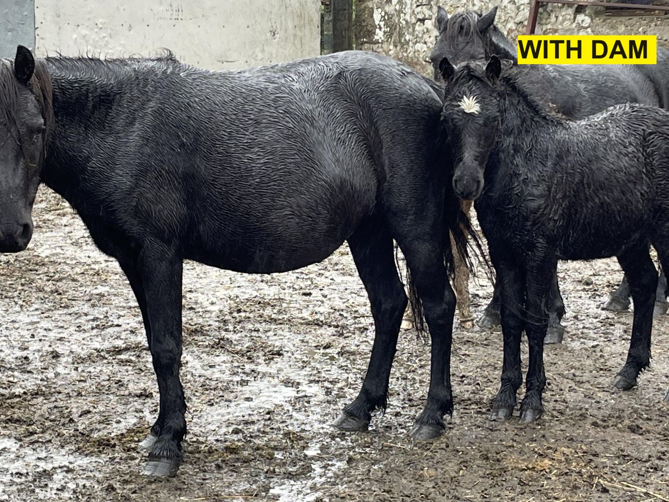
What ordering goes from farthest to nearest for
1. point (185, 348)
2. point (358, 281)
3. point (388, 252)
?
point (358, 281), point (185, 348), point (388, 252)

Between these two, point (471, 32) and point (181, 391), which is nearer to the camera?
point (181, 391)

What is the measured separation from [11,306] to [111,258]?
5.13ft

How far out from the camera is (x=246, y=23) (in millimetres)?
15798

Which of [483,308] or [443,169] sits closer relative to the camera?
[443,169]

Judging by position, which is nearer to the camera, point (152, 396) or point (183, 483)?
point (183, 483)

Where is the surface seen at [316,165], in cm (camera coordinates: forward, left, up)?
(423, 8, 40)

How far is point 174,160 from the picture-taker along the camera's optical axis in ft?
13.2

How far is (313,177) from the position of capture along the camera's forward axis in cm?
421

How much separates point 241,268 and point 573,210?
175 cm

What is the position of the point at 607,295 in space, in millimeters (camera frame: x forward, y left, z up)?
(7179, -2177, -354)

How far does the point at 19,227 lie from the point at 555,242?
2637mm

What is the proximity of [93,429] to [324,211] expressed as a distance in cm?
169

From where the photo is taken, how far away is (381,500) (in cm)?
383

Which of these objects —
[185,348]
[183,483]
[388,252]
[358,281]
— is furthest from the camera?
[358,281]

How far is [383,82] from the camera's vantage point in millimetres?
4492

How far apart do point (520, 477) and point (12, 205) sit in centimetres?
246

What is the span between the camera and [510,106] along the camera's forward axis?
461 centimetres

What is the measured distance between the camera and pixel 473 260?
8328 millimetres

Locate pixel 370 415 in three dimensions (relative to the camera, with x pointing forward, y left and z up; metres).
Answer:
(4.75, -0.19, -0.87)

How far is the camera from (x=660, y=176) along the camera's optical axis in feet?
15.8

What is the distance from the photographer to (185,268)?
8102 millimetres

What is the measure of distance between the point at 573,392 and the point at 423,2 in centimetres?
876
